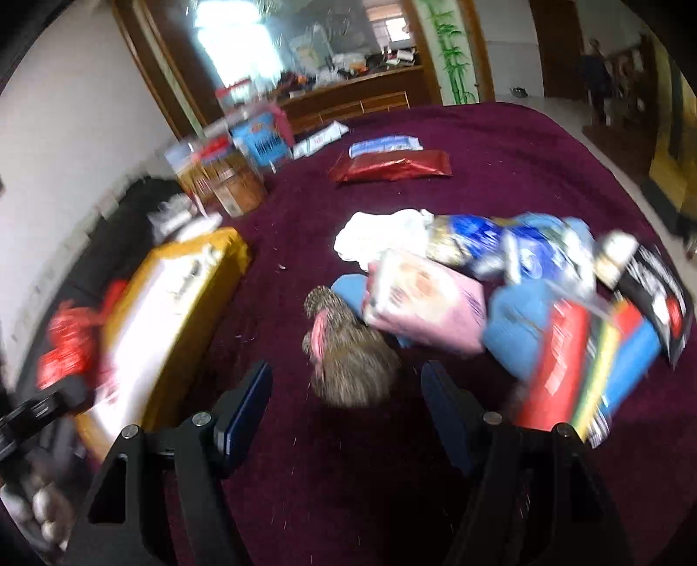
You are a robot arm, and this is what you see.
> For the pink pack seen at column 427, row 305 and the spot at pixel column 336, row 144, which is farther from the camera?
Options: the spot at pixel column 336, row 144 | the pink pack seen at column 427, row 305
the spot at pixel column 336, row 144
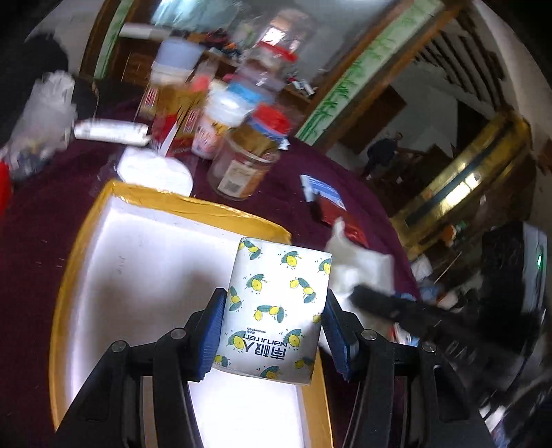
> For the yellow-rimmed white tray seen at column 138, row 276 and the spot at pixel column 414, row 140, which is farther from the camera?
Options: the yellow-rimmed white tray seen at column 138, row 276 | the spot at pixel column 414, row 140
the spot at pixel column 414, row 140
